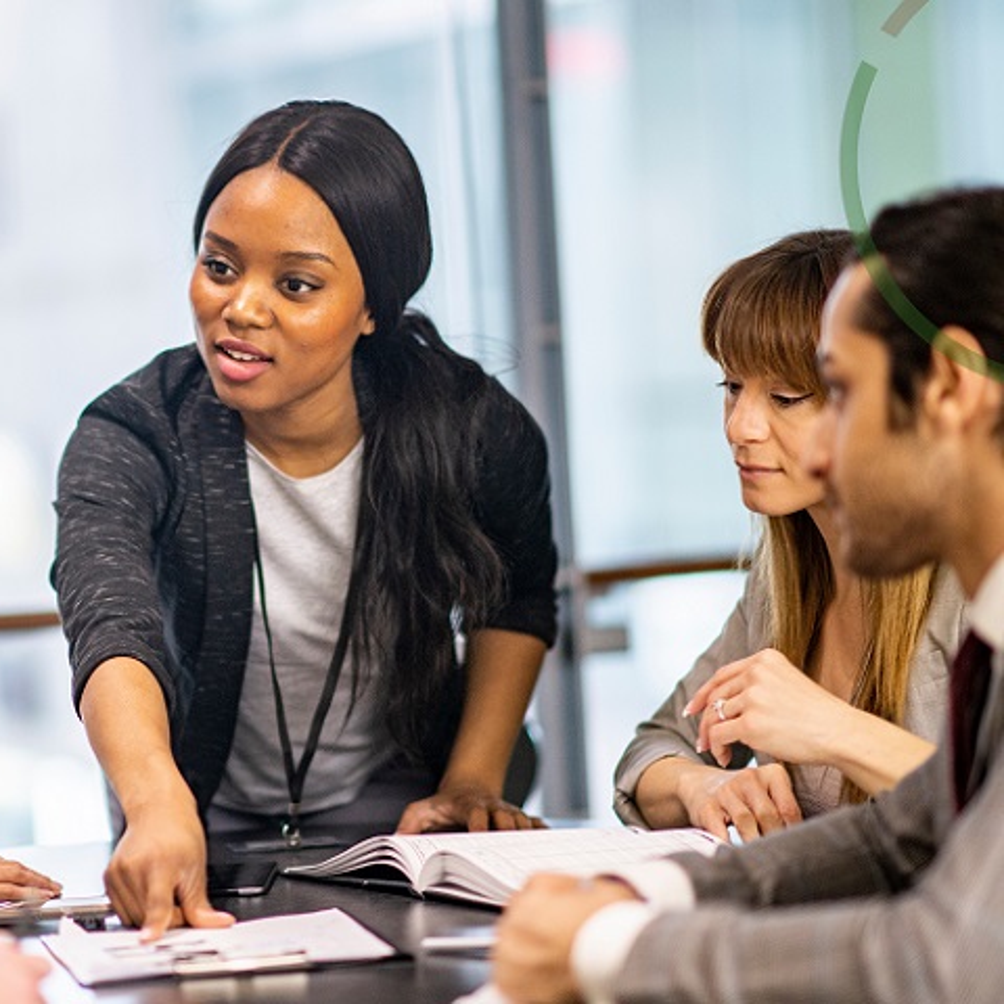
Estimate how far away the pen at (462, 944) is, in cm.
199.5
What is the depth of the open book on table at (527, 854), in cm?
216.5
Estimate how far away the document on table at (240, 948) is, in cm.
199.9
